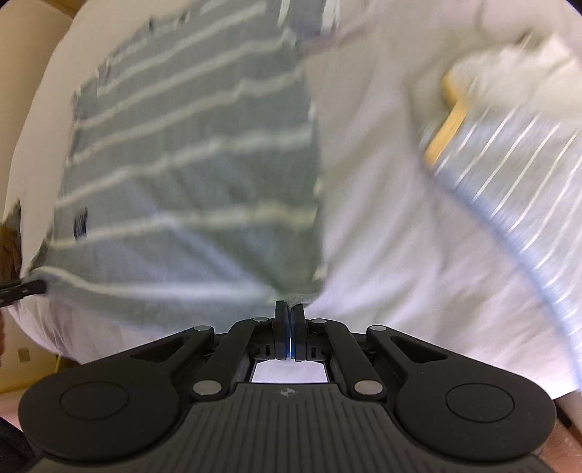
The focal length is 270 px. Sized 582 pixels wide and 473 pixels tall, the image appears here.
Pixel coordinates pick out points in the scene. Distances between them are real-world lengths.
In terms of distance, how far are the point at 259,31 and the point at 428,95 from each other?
212 mm

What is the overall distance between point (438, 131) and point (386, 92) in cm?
5.8

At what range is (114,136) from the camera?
1.033 ft

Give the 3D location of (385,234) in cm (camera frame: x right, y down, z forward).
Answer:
(7.0, -1.0, 19.2)

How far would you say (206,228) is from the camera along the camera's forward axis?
0.23 meters

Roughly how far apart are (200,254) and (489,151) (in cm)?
25.3

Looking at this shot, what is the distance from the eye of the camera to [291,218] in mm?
208

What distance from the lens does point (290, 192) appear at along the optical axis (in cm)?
21.1

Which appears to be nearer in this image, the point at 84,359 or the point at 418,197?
the point at 418,197

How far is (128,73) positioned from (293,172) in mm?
388

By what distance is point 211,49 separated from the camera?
273 millimetres

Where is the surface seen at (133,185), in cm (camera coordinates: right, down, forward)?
(-18.9, -7.4, 27.9)

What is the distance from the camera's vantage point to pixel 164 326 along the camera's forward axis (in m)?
0.25

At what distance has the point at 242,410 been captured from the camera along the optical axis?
4.9 cm

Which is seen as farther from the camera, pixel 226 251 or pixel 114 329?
pixel 114 329

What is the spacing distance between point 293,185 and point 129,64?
1.372 ft

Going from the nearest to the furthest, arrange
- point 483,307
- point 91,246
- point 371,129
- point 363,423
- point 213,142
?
point 363,423 → point 483,307 → point 371,129 → point 213,142 → point 91,246

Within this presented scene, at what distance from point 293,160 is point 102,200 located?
27.0 cm

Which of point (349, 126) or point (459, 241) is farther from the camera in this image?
point (349, 126)

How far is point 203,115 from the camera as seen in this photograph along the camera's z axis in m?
0.26

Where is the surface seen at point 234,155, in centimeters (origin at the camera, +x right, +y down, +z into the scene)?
(-5.2, -8.4, 23.3)

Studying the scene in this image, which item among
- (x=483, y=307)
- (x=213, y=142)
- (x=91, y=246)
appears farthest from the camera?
(x=91, y=246)

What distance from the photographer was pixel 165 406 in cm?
4.7
